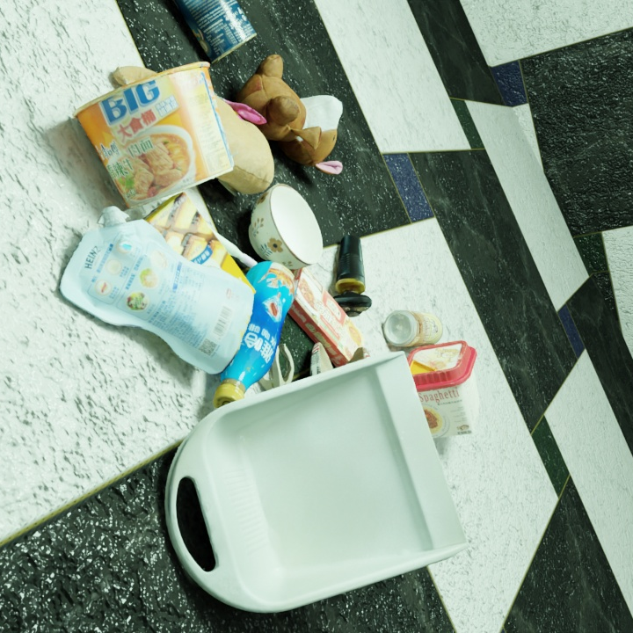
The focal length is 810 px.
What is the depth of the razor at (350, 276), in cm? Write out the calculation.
Opposite edges: (343, 237), (357, 316)
Actual size across the line of sight ≈ 12.0 cm
Size in the image = sqrt((357 - 343)^2 + (316 - 237)^2) = 80 px
Distance from the camera = focal length * actual size / size in the image = 810 * 12.0 / 80 = 121.5 cm
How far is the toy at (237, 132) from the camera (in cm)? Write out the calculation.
Opposite edges: (128, 66), (264, 191)
Actual size across the line of sight ≈ 22.3 cm
Size in the image = sqrt((264 - 128)^2 + (191 - 66)^2) = 185 px
Distance from the camera = focal length * actual size / size in the image = 810 * 22.3 / 185 = 97.6 cm
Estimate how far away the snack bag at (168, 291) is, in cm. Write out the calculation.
Opposite edges: (77, 246), (243, 335)
Actual size across the line of sight ≈ 18.8 cm
Size in the image = sqrt((243 - 77)^2 + (335 - 246)^2) = 188 px
Distance from the camera = focal length * actual size / size in the image = 810 * 18.8 / 188 = 81.0 cm
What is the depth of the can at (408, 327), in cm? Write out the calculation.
Opposite edges: (382, 334), (442, 324)
Actual size across the line of sight ≈ 9.8 cm
Size in the image = sqrt((442 - 382)^2 + (334 - 324)^2) = 61 px
Distance from the camera = focal length * actual size / size in the image = 810 * 9.8 / 61 = 130.1 cm
